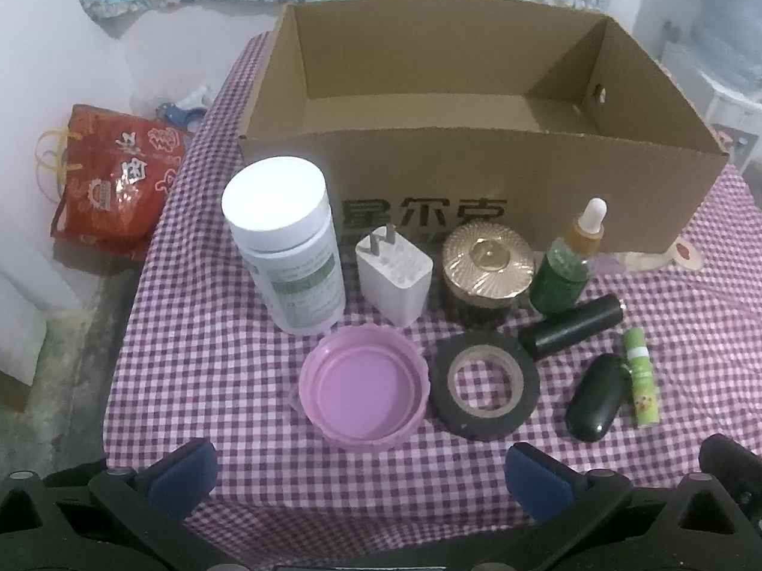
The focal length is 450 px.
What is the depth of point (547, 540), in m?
0.068
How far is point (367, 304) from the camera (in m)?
0.289
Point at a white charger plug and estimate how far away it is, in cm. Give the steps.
Position in the image: (394, 284)
Edge pixels: (357, 244), (425, 303)
Span in pixels = √((425 − 357)² + (303 − 244)²) = 90 px
True span ≈ 5.3 cm
Depth = focal length × true span ÷ span in pixels = 450 × 5.3 ÷ 90 = 26.5 cm
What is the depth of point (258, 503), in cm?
23.4
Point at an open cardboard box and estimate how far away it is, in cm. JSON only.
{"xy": [480, 185], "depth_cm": 24.2}
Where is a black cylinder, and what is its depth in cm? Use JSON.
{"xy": [570, 325], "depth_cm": 25.1}
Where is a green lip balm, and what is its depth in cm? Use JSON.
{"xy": [642, 378], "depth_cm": 23.7}
